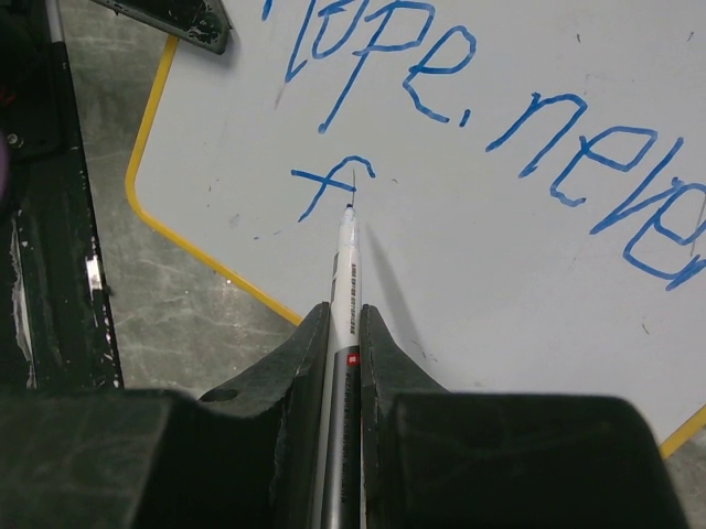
Work out which of the point at [190, 439] and the white marker seen at [344, 277] is closer to the camera.
point at [190, 439]
Work out which of the point at [180, 399] and the point at [606, 41] is closer to the camera.
point at [180, 399]
Work out which of the point at [288, 170] and the point at [295, 403] is closer to the camera.
point at [295, 403]
Work out which of the point at [389, 135] and the point at [86, 215] is closer to the camera.
point at [389, 135]
